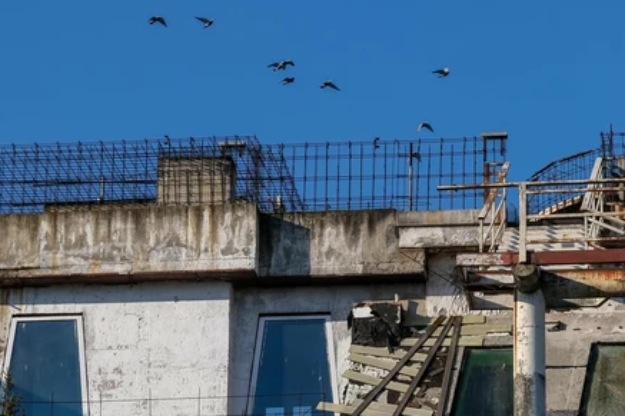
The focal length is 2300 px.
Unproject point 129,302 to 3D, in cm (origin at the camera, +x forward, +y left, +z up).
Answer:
(3560, 284, -146)

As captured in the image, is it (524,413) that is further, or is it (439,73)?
(439,73)

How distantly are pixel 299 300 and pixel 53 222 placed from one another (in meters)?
4.07

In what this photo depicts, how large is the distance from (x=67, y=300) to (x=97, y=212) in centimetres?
146

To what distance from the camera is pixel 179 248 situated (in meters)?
35.4

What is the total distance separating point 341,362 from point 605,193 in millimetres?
4864

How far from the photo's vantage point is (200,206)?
117 ft

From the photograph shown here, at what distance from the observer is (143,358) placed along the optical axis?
115 feet

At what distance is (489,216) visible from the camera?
3381 centimetres

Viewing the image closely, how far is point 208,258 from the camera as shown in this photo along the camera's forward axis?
116ft

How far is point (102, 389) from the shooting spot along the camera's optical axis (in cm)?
3502

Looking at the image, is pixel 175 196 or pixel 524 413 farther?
pixel 175 196

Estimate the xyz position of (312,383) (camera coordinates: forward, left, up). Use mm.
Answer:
(34862, 1, -2667)

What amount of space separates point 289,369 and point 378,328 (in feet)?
5.55

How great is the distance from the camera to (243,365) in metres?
35.2

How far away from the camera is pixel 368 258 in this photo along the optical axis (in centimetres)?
3529

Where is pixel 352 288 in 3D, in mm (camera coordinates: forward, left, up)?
(35478, -617, -1236)

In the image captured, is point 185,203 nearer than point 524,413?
No

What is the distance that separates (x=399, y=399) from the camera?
3304 cm

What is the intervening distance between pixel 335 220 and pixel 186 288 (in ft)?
8.30

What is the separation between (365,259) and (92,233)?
14.1 feet
